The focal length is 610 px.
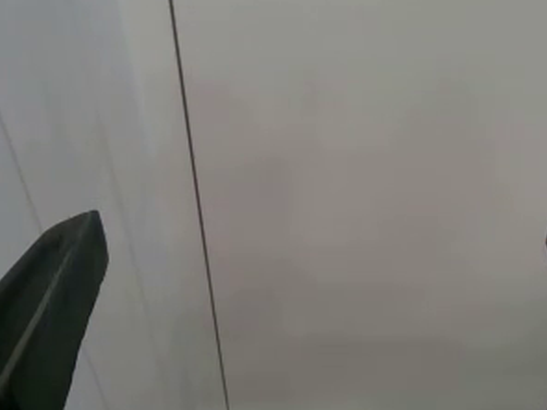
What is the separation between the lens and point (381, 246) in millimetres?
584

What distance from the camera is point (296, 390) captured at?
28.41 inches

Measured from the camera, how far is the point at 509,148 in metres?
0.515

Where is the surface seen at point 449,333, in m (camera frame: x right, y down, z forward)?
(0.195, 0.142, 0.657)

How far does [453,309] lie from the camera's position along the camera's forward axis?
63.1 centimetres

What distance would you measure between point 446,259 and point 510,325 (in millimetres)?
132

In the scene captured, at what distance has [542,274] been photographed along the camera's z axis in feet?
1.981

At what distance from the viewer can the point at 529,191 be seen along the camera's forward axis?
1.780 ft

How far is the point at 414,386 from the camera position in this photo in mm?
724

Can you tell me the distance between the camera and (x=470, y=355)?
68.2 centimetres

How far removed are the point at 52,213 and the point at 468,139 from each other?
0.343 m

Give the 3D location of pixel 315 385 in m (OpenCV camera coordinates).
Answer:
(0.050, 0.218, 0.717)

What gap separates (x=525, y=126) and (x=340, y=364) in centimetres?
33.8

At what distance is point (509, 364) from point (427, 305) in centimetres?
15.8

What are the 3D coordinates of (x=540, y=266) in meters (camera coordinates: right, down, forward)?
(0.269, 0.062, 0.601)

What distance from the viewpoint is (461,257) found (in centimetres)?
59.0
